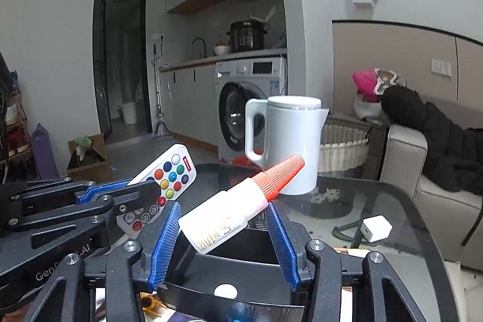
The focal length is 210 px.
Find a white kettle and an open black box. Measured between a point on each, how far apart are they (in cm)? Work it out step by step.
White kettle: pixel (292, 145), depth ≈ 45.4 cm
Open black box: pixel (248, 259), depth ≈ 28.6 cm
Difference across the image ≈ 21.1 cm
Depth difference = 45.4 - 28.6 = 16.8 cm
Straight-line distance = √(difference across the image² + depth difference²) = √(21.1² + 16.8²) = 27.0 cm
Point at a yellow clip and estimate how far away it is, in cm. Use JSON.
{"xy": [150, 301], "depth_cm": 21.9}
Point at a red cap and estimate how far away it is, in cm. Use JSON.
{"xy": [280, 179], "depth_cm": 12.0}
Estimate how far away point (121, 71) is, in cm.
308.8
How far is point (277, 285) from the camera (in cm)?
24.7
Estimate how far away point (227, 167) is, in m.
0.659
